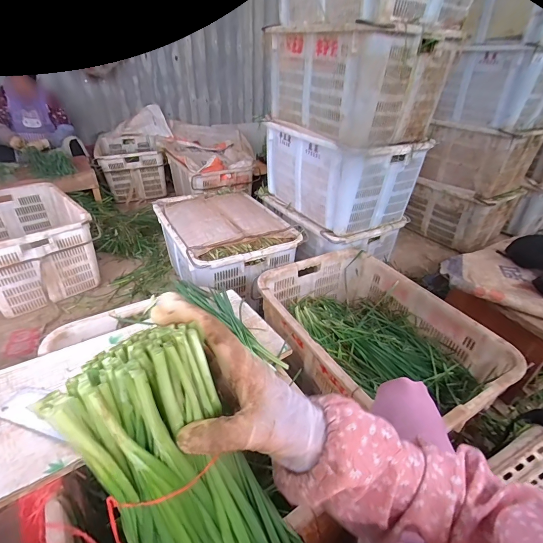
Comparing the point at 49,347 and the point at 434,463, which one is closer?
the point at 434,463

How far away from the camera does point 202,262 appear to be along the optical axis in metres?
1.17

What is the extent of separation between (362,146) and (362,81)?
212mm

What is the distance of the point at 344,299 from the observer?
1393mm

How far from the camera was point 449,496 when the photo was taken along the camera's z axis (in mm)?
297

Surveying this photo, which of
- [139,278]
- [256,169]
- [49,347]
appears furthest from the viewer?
[256,169]

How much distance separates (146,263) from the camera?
1.93m

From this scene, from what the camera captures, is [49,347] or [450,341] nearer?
[49,347]

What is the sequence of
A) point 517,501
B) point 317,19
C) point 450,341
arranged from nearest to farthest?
point 517,501 < point 450,341 < point 317,19

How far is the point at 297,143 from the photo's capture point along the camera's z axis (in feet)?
4.79

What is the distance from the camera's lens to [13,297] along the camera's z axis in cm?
141.1

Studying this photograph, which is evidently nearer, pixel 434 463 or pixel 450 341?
pixel 434 463

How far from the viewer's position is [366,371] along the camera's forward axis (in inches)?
37.28

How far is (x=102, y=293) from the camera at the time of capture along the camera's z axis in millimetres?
1628

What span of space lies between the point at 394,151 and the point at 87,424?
1.32 meters

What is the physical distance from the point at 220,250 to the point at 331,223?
505mm

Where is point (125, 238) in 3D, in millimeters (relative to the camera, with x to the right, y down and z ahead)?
(-904, -204, 1986)

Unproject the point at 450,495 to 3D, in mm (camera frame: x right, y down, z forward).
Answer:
(166, 209, 298)

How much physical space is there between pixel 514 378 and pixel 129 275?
174.4 centimetres

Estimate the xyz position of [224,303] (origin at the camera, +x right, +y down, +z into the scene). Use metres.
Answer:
(-0.137, 0.094, 0.927)

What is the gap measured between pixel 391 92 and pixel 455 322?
0.81 metres

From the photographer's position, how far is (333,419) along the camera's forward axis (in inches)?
10.85

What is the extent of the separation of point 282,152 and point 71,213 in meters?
1.43
